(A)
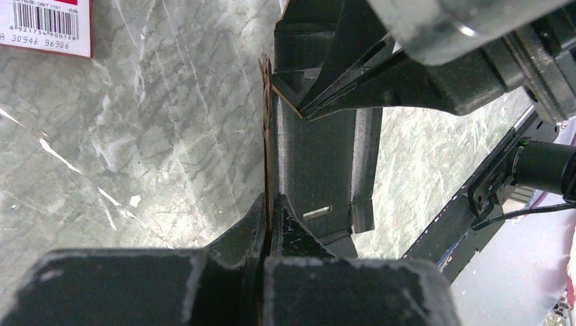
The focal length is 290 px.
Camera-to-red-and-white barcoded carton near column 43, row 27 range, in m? around 0.146 m
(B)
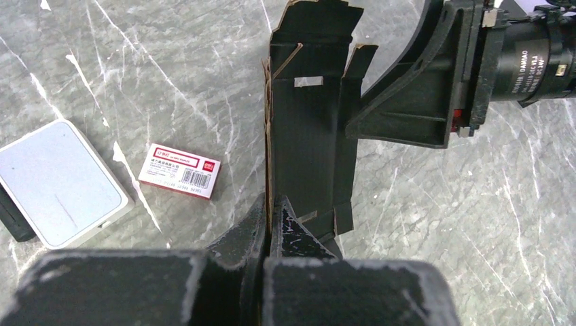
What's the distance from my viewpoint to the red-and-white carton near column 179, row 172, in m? around 0.280 m
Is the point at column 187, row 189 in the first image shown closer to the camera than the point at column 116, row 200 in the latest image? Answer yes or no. yes
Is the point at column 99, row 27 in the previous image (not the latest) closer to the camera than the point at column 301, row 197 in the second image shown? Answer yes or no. yes
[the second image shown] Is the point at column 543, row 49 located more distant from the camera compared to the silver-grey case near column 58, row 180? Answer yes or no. no
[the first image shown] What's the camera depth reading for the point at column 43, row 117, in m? around 0.166 m
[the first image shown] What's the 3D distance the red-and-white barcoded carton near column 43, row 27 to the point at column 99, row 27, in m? around 0.028 m
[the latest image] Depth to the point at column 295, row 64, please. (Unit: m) around 0.202 m
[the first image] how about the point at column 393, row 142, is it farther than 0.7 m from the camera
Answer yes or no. no
